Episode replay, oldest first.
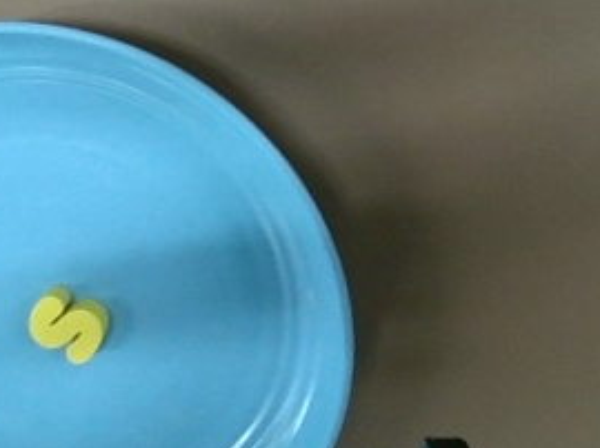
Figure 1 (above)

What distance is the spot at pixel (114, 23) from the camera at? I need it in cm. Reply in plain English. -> 25.4 centimeters or so.
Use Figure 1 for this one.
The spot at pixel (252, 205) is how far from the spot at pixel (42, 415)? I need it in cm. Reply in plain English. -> About 10.8 centimeters.
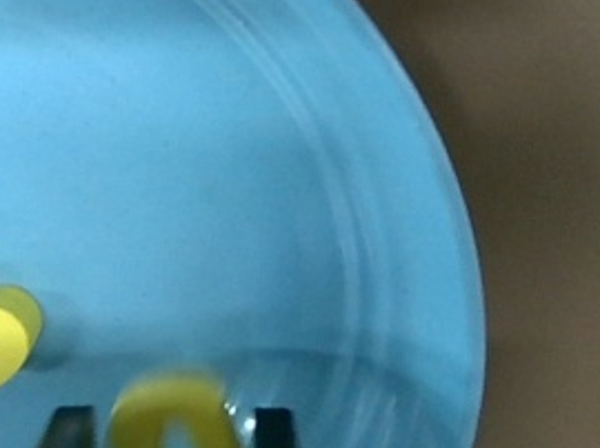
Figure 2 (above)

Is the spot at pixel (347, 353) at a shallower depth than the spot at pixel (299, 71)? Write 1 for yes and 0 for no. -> 0
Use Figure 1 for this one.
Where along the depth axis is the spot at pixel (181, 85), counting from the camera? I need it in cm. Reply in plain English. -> It's about 23.8 centimeters away.
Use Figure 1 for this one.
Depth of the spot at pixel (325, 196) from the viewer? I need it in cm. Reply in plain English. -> Depth: 27.2 centimeters.
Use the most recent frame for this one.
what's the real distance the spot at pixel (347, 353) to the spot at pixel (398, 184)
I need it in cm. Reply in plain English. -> Somewhere around 4.0 centimeters.
